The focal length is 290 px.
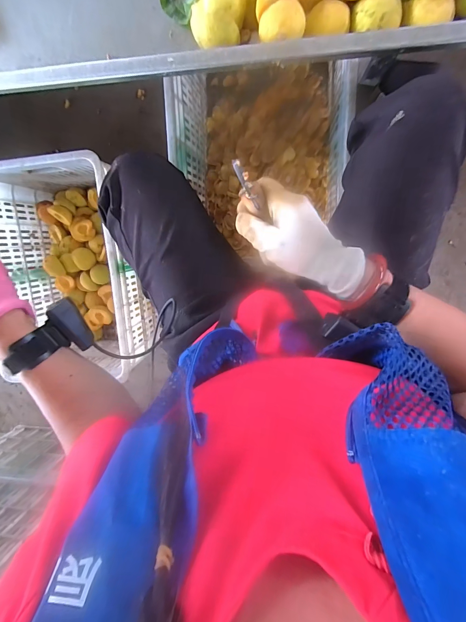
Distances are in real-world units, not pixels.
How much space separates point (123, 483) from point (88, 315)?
2.753ft

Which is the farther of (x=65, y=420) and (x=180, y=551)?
(x=65, y=420)

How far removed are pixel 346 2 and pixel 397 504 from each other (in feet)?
1.779

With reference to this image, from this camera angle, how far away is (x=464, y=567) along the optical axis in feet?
0.501

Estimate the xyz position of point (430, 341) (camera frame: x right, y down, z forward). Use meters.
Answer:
(0.190, 0.027, 0.281)

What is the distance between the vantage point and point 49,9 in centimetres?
44.4

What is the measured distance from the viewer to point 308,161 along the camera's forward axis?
704mm

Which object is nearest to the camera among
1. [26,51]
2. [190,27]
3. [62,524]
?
[62,524]

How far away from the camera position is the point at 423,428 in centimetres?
20.6

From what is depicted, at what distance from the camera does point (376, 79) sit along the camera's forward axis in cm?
48.7

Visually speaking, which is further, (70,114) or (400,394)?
(70,114)

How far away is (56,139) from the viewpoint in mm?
871

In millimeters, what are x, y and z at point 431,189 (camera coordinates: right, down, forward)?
(242, -150, 344)

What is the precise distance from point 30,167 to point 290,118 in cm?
64.5

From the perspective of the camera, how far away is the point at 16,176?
73.9 cm

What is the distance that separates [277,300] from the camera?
1.343 ft

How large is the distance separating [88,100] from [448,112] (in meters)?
0.947

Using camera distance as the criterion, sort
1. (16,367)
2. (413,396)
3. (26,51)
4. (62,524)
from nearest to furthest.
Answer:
(62,524), (413,396), (16,367), (26,51)

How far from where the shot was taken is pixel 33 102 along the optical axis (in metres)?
0.801

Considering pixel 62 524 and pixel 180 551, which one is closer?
pixel 180 551

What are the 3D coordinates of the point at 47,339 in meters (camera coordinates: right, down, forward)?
(-0.226, 0.032, 0.368)

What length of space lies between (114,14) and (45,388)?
55.2 centimetres

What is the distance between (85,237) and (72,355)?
1.921ft
